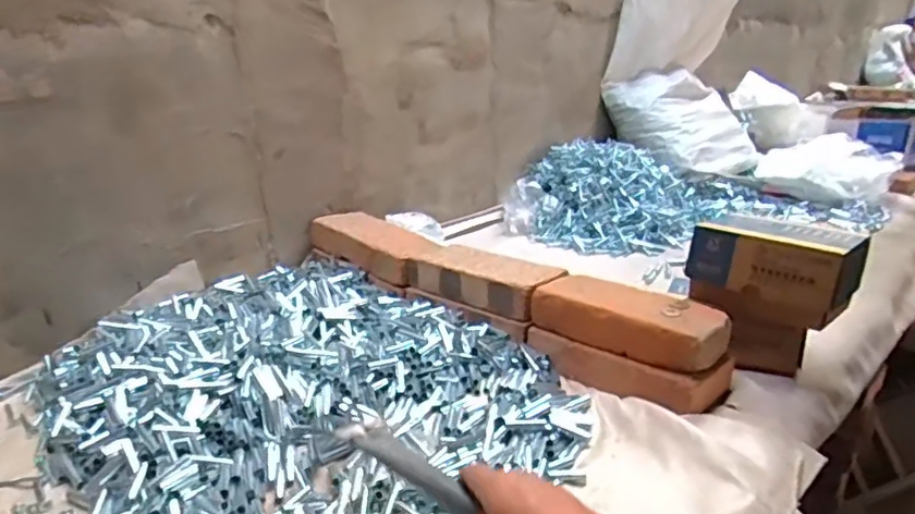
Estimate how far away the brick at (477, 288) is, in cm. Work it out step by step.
Edge pixels: (409, 279), (565, 271)
True size ≈ 23.5 cm
Apparent size = √((565 − 409)² + (279 − 271)²) = 156 px
Focal length ≈ 620 px
Distance from the camera = focal length × true size ÷ apparent size = 620 × 23.5 ÷ 156 = 93.4 cm
